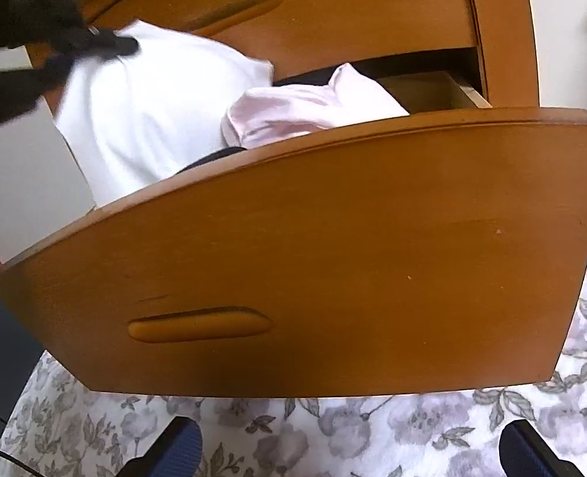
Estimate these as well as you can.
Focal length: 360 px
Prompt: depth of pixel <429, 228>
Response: 117mm.

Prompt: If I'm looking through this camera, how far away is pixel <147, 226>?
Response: 145mm.

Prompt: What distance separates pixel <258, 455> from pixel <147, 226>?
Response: 262mm.

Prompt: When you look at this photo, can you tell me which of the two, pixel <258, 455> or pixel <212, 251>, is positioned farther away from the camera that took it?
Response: Pixel <258, 455>.

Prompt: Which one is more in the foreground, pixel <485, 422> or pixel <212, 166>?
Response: Pixel <212, 166>.

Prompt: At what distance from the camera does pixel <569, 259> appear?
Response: 107mm.

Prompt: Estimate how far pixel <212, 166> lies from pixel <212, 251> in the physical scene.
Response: 36mm.

